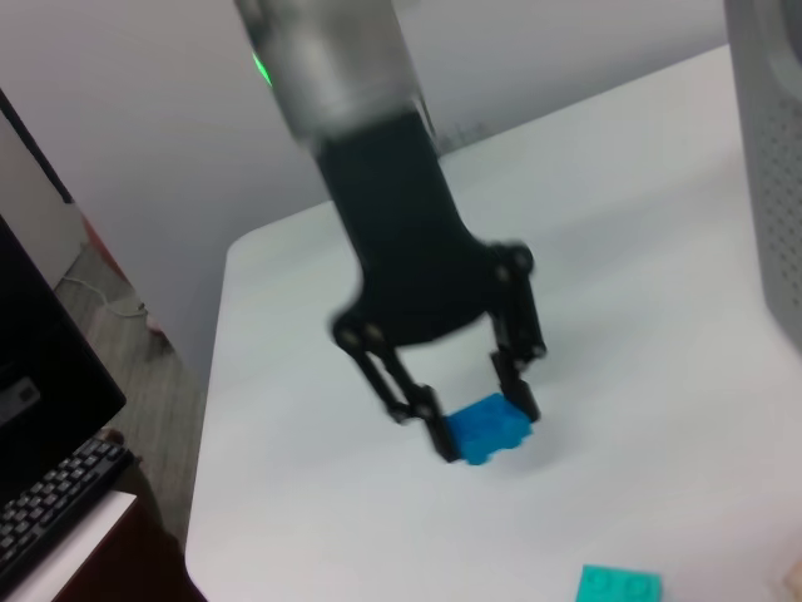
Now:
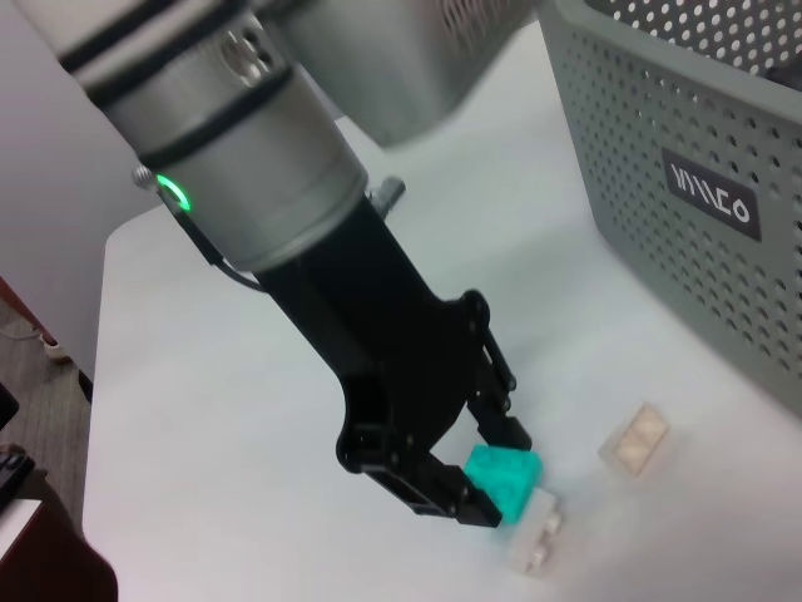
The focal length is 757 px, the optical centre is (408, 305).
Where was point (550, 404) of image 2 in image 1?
[706, 505]
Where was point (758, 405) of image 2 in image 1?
out of view
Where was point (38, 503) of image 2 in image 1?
[133, 498]
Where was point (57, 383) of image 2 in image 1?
[156, 363]
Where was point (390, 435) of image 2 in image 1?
moved
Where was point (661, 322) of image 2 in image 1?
out of view
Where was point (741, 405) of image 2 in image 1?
out of view
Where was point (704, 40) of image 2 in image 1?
out of view
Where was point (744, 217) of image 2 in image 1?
out of view
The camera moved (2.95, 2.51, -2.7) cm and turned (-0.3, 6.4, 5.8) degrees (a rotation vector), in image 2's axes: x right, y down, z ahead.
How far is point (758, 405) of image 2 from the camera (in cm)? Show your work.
Same point in image 1: out of view, so can't triangulate
Estimated depth ≈ 33.3 cm
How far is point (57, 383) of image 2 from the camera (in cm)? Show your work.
Same point in image 1: (156, 363)
Lens distortion: small
With the camera's turn undone = (156, 363) rotated by (0.3, -6.4, -5.8) degrees = (66, 392)
Parallax in x = 66 − 57 = 9 px, too small to triangulate
Estimated depth ≈ 203.4 cm
